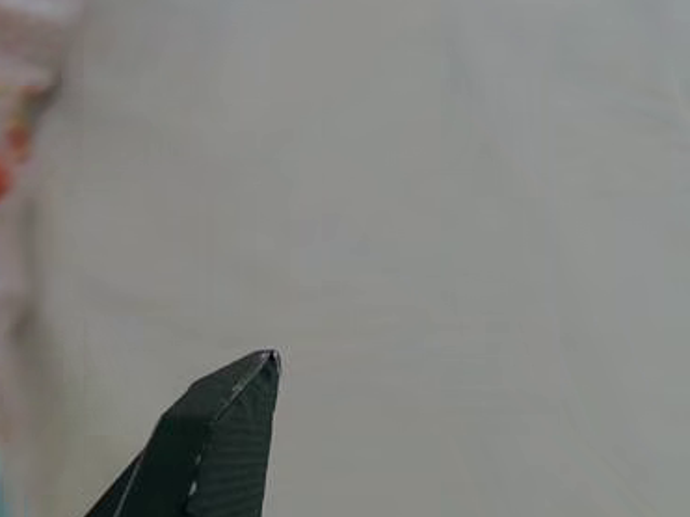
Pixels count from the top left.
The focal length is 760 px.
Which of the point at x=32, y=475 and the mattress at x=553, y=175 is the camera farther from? the mattress at x=553, y=175
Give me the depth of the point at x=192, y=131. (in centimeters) approximately 37.7 cm
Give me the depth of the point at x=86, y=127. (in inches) approximately 14.7 in
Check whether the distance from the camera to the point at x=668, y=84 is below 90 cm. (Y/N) Y
